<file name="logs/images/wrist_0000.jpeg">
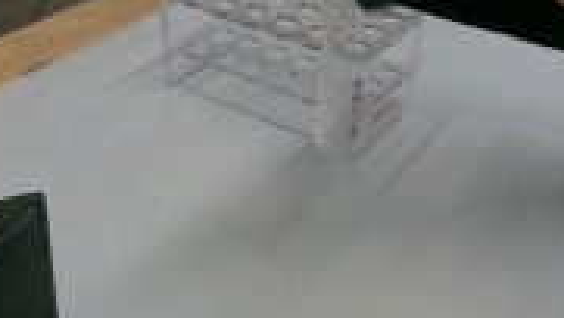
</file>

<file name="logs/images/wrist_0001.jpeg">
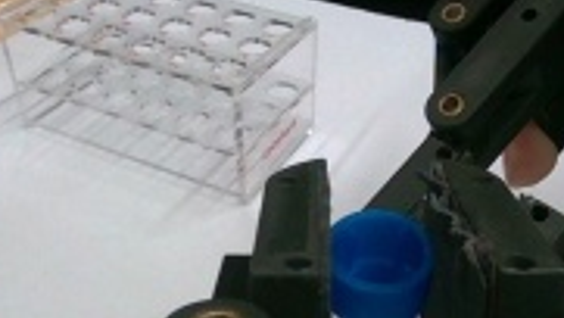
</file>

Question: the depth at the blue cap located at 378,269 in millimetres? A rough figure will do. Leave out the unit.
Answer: 94

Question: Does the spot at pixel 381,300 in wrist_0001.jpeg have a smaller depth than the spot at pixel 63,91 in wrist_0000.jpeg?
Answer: yes

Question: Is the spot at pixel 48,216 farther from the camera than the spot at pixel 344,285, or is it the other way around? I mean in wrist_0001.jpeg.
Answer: spot at pixel 48,216

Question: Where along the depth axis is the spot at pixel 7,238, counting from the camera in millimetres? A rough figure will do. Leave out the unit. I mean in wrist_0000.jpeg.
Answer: 77

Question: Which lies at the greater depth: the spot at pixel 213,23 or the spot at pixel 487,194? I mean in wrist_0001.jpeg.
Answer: spot at pixel 213,23

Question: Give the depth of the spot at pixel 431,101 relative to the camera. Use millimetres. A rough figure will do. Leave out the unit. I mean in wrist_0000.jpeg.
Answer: 490

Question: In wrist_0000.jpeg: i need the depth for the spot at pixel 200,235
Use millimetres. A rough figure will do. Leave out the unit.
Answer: 365

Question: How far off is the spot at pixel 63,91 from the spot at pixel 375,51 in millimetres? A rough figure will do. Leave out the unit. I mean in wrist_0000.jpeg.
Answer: 222

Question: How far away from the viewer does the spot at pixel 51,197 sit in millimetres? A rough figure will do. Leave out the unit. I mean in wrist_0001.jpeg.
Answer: 362

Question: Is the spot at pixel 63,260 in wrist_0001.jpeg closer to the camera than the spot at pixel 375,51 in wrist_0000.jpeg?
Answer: yes

